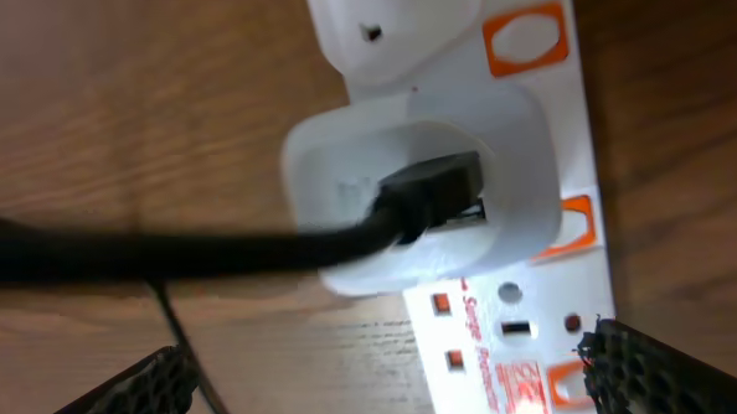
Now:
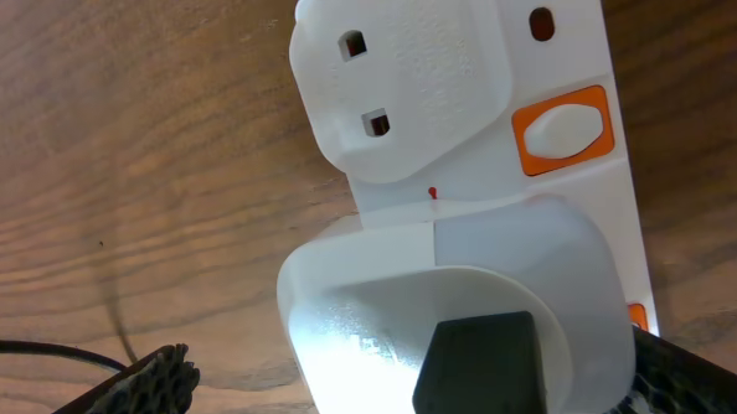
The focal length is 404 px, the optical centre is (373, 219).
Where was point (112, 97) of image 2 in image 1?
[145, 25]
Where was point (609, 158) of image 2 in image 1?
[563, 64]
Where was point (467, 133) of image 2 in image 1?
[444, 38]
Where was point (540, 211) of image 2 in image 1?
[493, 85]
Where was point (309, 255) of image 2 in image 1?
[309, 126]
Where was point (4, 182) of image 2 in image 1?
[44, 107]
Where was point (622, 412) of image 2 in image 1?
on the gripper
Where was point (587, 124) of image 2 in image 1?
[544, 32]
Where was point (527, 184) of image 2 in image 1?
[493, 83]
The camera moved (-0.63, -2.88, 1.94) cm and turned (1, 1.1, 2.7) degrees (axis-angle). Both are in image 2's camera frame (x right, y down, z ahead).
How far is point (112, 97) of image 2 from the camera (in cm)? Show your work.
Match in image 1: (145, 25)
Lens distortion: small
Without the rotation = (145, 25) rotated by (-1, -1.1, -2.7) degrees = (128, 43)
Shift in y = 43 - 97 = -54 px
Pixels from centre = 43 - 219 = -176 px
Depth = (focal length * move down - pixels from centre * move ahead) / shift = (404 * (-2.88) - (-176) * 1.94) / (-54) = (-1163.52 - (-341.44)) / (-54) = -822.08 / (-54) = 15.2 cm
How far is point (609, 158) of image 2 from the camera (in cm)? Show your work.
Match in image 1: (563, 64)
Lens distortion: small
Without the rotation = (563, 64) rotated by (-1, -1.1, -2.7) degrees = (545, 65)
Shift in y = 65 - 158 = -93 px
Pixels from centre = 65 - 219 = -154 px
Depth = (focal length * move down - pixels from centre * move ahead) / shift = (404 * (-2.88) - (-154) * 1.94) / (-93) = (-1163.52 - (-298.76)) / (-93) = -864.76 / (-93) = 9.3 cm
